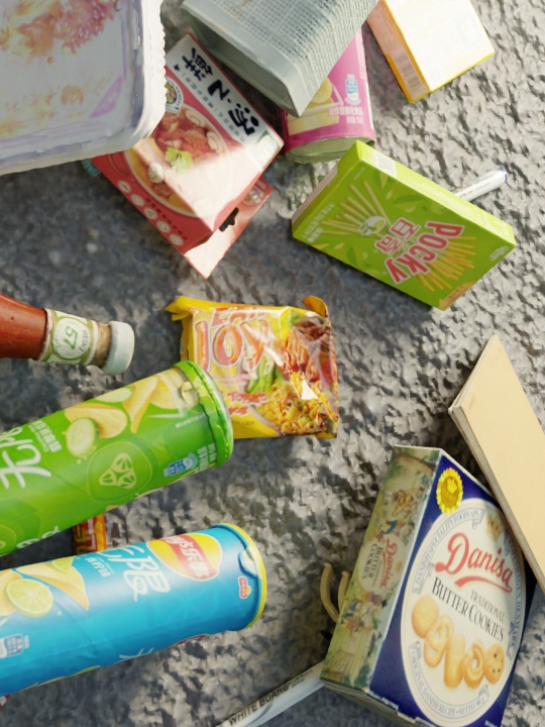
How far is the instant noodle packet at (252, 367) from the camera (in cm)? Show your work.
Edge pixels: (180, 359), (335, 359)
Real size ≈ 11.1 cm
Size in pixels = 335 - 180 = 155 px
Focal length ≈ 930 px
Distance from the camera = focal length * real size / size in pixels = 930 * 11.1 / 155 = 66.6 cm
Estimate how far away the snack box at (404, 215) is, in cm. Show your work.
Edge pixels: (318, 184), (483, 275)
Real size ≈ 14.5 cm
Size in pixels = sqrt((483 - 318)^2 + (275 - 184)^2) = 188 px
Distance from the camera = focal length * real size / size in pixels = 930 * 14.5 / 188 = 71.7 cm
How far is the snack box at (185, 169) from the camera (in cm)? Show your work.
Edge pixels: (89, 160), (207, 276)
Real size ≈ 11.4 cm
Size in pixels = sqrt((207 - 89)^2 + (276 - 160)^2) = 165 px
Distance from the camera = focal length * real size / size in pixels = 930 * 11.4 / 165 = 64.3 cm
